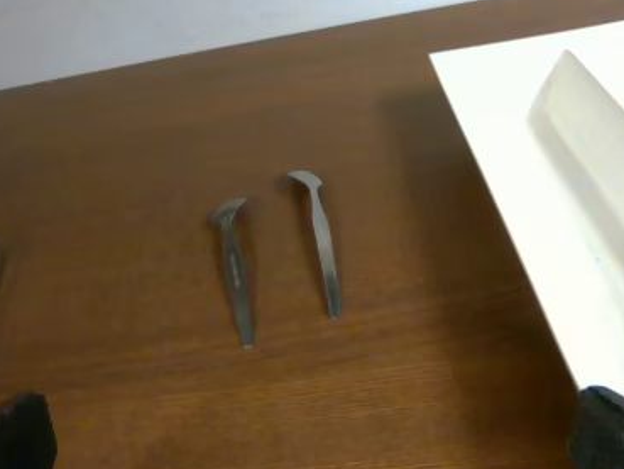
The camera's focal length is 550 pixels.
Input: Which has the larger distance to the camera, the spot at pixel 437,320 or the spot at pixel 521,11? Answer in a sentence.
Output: Comparing how far the spot at pixel 437,320 and the spot at pixel 521,11 are from the camera, the farther is the spot at pixel 521,11.
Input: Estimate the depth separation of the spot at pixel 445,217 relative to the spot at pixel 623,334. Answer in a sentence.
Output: The depth gap between the spot at pixel 623,334 and the farther spot at pixel 445,217 is 3.1 inches.
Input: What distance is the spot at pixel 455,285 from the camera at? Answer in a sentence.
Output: From where the picture was taken, the spot at pixel 455,285 is about 11.8 inches away.
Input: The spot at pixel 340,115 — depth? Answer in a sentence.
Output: Seen from the camera, the spot at pixel 340,115 lies at a depth of 17.6 inches.
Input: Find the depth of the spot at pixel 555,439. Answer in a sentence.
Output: The scene depth at the spot at pixel 555,439 is 9.1 inches.
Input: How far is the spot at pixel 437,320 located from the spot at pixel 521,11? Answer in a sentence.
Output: Taking depth into account, the spot at pixel 437,320 and the spot at pixel 521,11 are 15.4 inches apart.
